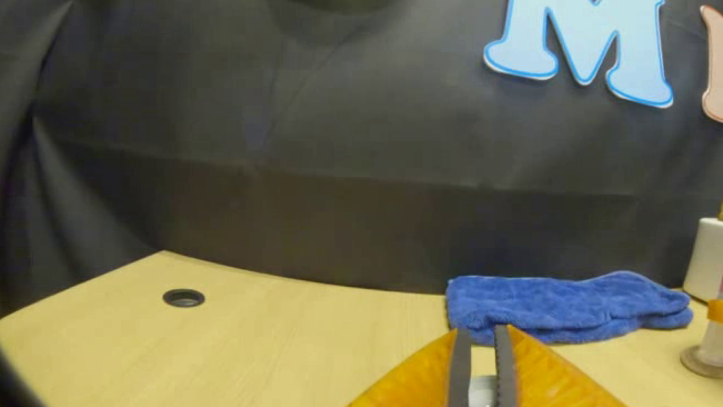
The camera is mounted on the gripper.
Could you estimate how far the coaster at (x=710, y=371) is from the camera? Answer: Roughly 19.5 cm
Could you estimate how far the spot at (x=315, y=371) is from the camera? Answer: Roughly 30.2 cm
Could you estimate how far the spot at (x=560, y=181) is from the camera? Answer: Roughly 46.6 cm
Could you estimate how far the spot at (x=198, y=118) is from the camera? Answer: Roughly 49.9 cm
Could you estimate how far the spot at (x=243, y=221) is from the camera? Answer: Roughly 53.1 cm
